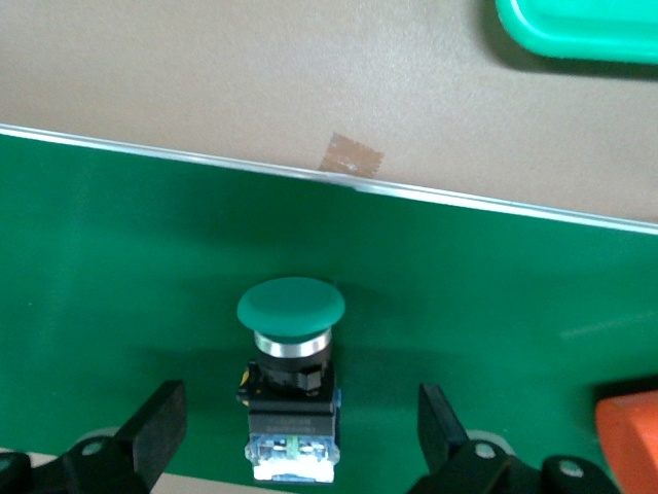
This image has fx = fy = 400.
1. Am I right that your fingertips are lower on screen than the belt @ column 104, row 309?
yes
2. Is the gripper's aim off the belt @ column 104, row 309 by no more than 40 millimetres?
no
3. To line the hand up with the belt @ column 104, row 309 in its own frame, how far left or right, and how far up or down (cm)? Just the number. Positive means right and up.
[-8.5, 3.4]
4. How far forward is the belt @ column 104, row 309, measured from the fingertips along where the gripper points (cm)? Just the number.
0.7
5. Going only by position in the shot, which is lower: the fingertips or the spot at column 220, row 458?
the spot at column 220, row 458
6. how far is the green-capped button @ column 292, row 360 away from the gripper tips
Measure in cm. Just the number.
2.9
